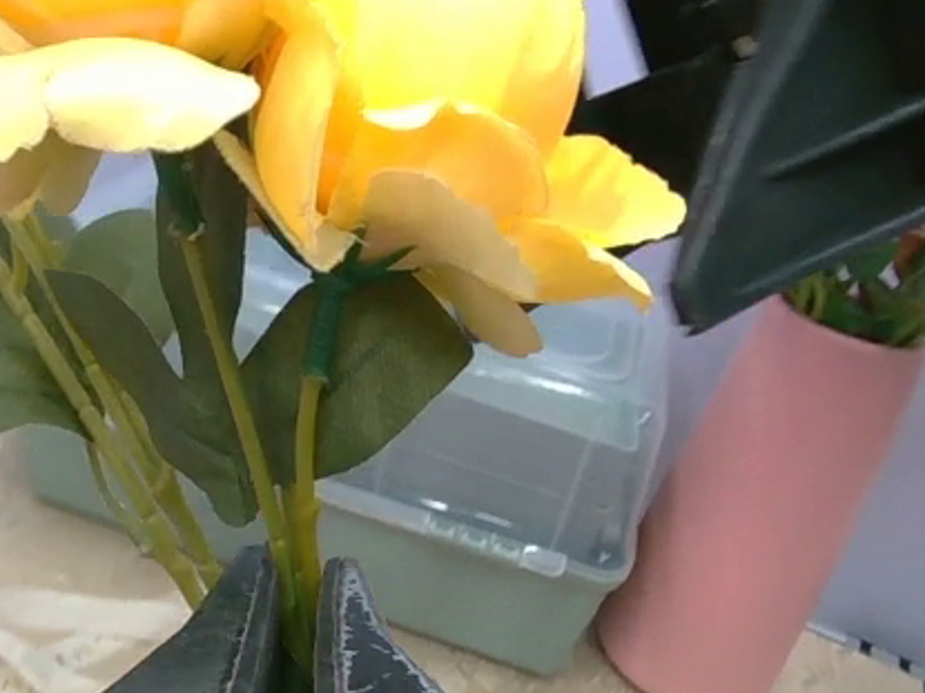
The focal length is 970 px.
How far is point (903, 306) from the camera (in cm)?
49.8
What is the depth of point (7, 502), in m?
0.693
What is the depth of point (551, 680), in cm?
64.2
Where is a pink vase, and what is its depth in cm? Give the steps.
Position in the image: (752, 518)
Opposite edges: (673, 466), (843, 550)
Size in pixels = √((843 - 673)² + (550 - 466)²) = 190 px
Real size ≈ 10.8 cm
Distance = focal length × real size / size in pixels = 970 × 10.8 / 190 = 55.1 cm
